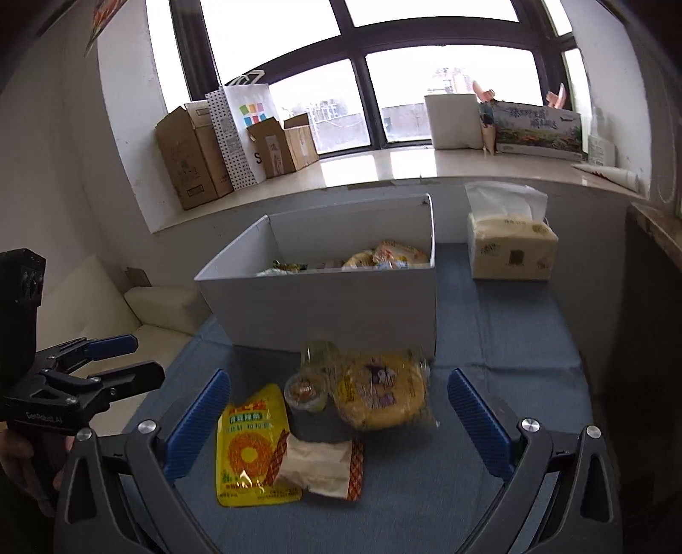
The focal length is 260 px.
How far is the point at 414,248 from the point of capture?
1.301 feet

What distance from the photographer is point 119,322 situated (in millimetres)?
966

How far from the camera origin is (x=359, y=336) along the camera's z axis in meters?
0.274

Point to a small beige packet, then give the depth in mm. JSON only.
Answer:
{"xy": [320, 469], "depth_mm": 185}

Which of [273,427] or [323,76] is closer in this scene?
[273,427]

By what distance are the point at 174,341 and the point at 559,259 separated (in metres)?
1.212

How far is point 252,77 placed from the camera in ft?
2.250

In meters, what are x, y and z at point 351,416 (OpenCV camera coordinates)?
(0.013, 0.103, 0.206)

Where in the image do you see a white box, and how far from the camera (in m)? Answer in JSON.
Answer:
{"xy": [324, 311], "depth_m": 0.265}

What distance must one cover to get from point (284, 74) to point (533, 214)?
1.045 meters

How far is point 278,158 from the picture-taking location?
0.795 m

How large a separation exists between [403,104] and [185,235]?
2.924 ft

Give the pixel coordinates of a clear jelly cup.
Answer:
(305,392)

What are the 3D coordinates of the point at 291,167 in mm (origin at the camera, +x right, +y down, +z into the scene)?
(-150, -429, 804)

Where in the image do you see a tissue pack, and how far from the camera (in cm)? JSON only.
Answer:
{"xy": [512, 247], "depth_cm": 30.1}

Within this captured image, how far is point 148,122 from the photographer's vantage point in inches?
25.62

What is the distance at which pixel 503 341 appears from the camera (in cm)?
25.7

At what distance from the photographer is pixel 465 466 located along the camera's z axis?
0.167 m

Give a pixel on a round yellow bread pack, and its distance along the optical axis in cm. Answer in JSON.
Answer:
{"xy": [382, 392], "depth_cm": 21.7}

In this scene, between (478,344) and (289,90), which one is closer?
(478,344)

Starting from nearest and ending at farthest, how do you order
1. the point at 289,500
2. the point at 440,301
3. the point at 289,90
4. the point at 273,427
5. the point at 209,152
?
1. the point at 289,500
2. the point at 273,427
3. the point at 440,301
4. the point at 209,152
5. the point at 289,90

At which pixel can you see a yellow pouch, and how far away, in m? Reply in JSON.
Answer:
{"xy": [252, 448], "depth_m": 0.213}

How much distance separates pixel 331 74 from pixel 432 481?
3.848 ft
